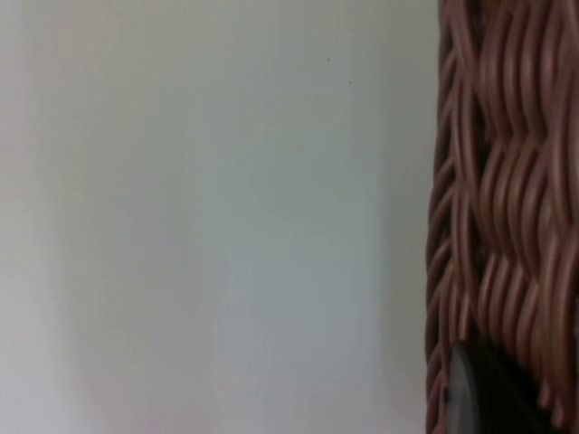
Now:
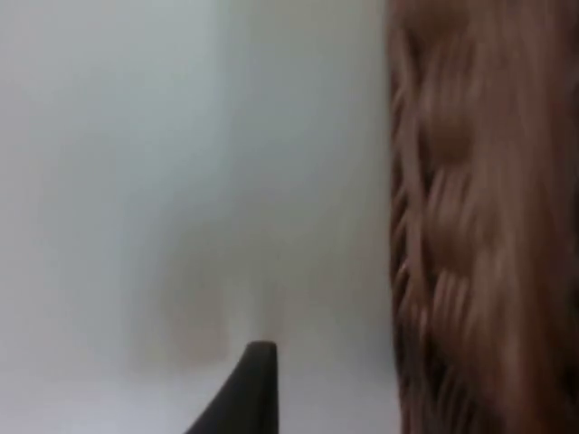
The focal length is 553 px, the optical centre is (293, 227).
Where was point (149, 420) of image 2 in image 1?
out of view
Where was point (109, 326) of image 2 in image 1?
out of view
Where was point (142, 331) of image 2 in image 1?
out of view
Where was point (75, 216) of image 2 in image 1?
out of view
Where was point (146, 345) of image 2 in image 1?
out of view
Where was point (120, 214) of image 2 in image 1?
out of view
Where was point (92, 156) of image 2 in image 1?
out of view
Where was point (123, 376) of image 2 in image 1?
out of view
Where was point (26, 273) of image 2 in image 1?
out of view
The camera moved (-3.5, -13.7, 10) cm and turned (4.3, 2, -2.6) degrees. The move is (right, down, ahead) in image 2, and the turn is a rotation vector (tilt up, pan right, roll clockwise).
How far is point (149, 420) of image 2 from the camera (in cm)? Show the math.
Same point in image 1: out of view, so can't triangulate
Depth by eye ≈ 13.1 cm
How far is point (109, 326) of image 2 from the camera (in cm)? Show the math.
Same point in image 1: out of view, so can't triangulate
Depth by eye ≈ 12.4 cm
